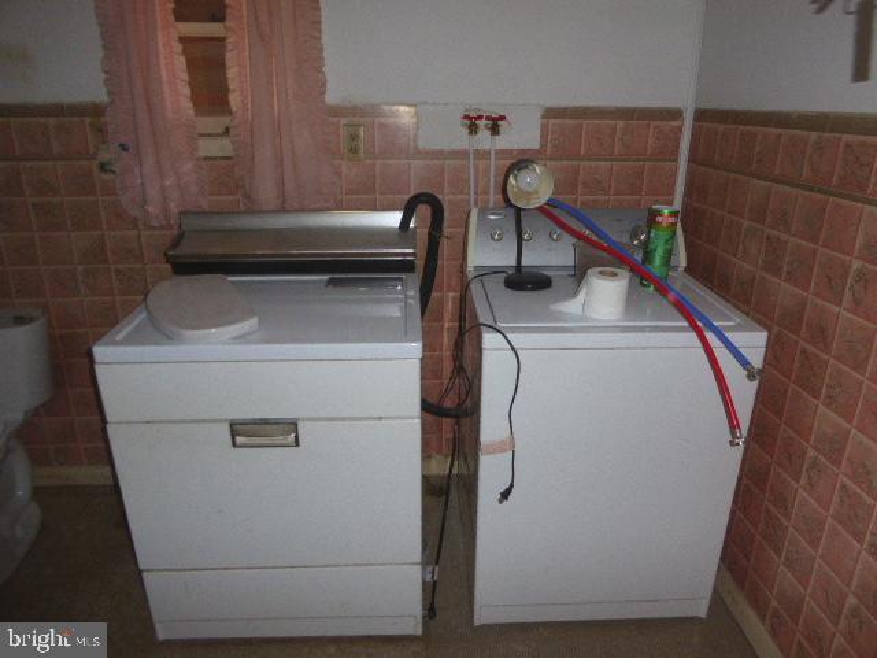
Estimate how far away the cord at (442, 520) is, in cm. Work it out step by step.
Opposite edges: (457, 421), (430, 619)
Real size ≈ 62.6 cm
Apparent size = √((457 − 430)² + (619 − 421)²) = 200 px
Focal length ≈ 610 px
Depth = focal length × real size ÷ apparent size = 610 × 62.6 ÷ 200 = 190.9 cm
